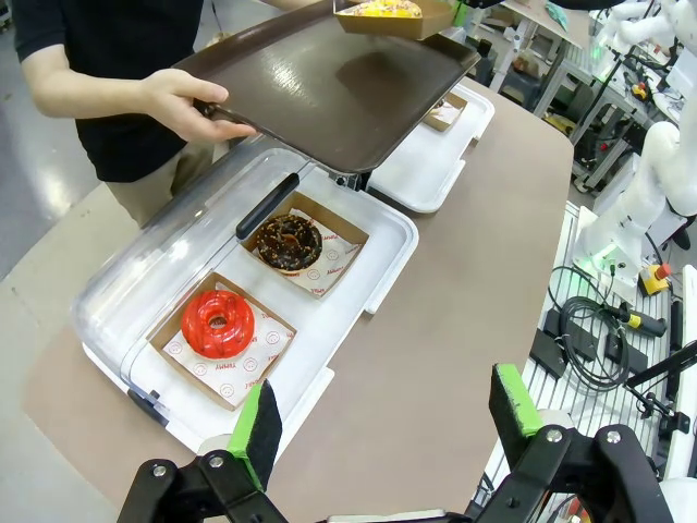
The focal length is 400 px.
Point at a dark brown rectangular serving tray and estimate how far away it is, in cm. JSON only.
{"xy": [322, 65], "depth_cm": 47.9}
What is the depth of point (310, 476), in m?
0.427
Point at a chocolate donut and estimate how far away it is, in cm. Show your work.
Pixel: (289, 242)
Edge pixels: (257, 242), (321, 242)
Apparent span = 321 - 257 = 64 px
Physical span: about 9.2 cm
Depth = focal length * physical span / apparent span = 400 * 9.2 / 64 = 57.5 cm
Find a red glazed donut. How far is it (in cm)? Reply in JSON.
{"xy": [223, 309], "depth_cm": 47.7}
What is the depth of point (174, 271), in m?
0.523
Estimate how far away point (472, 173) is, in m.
0.748
